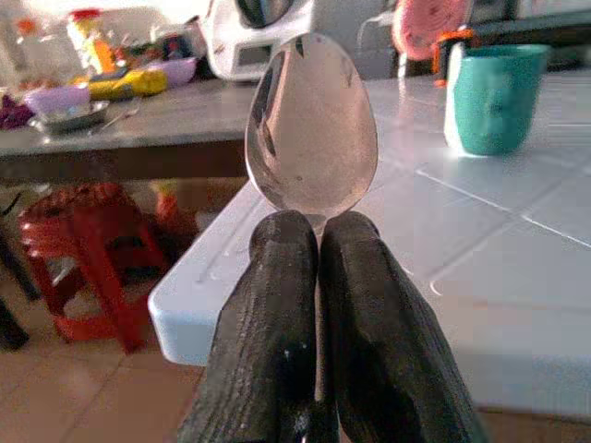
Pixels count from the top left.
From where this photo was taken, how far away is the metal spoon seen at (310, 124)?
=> about 11.7 centimeters
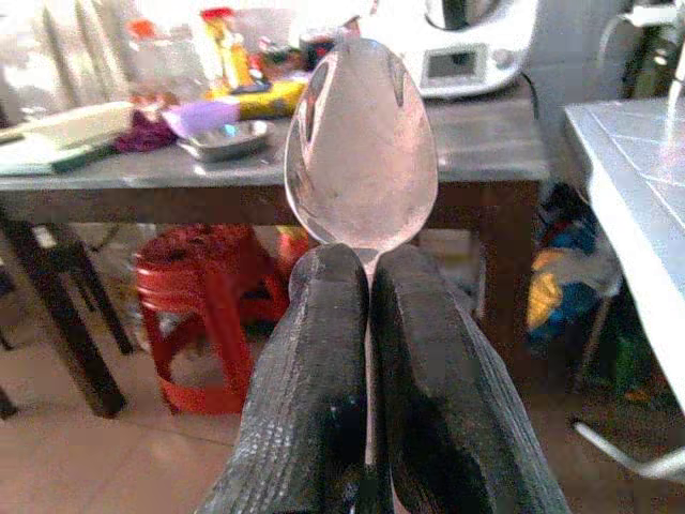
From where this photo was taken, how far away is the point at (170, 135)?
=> about 83.1 centimeters
